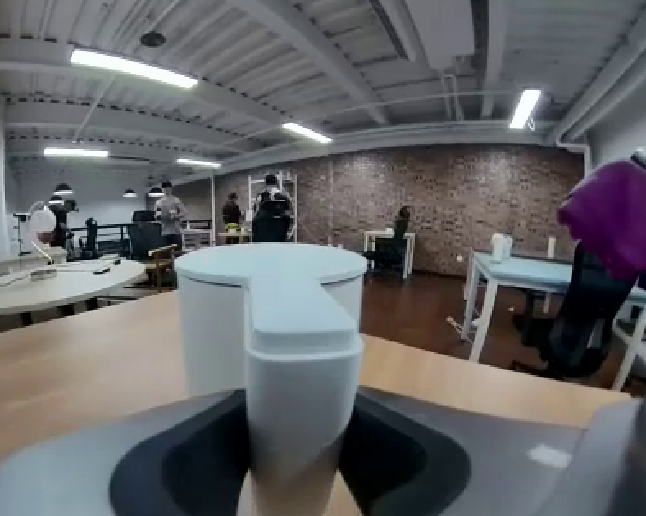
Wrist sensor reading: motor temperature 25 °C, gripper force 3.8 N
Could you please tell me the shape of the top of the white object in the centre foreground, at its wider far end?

Round and flat

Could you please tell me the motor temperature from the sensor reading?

25 °C

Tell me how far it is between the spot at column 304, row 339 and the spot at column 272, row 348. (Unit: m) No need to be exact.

0.01m

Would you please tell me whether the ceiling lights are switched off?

No, the ceiling lights are on.

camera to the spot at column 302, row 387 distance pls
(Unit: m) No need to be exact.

0.07m

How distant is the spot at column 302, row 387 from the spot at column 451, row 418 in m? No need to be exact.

0.05m

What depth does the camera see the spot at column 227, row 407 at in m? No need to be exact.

0.07m

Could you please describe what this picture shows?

The picture shows an open office-like room with desks, chairs, a few people in the background and a brick wall, with a white object on a wooden surface in the foreground and something purple on the right.

